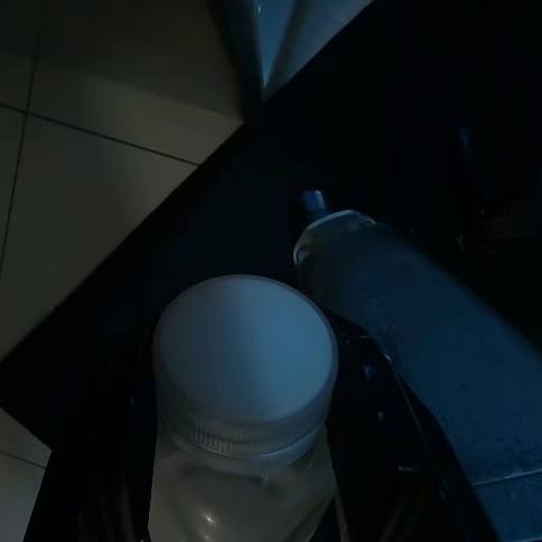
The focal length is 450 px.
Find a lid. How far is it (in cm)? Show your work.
Position in the image: (244, 347)
Opposite edges: (245, 276), (245, 472)
Size in the image = 472 - 276 = 196 px
Physical size ~ 3.6 cm
Depth = focal length * physical size / size in the image = 450 * 3.6 / 196 = 8.3 cm
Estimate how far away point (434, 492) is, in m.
0.062
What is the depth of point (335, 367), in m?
0.079
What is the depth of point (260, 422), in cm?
7.4
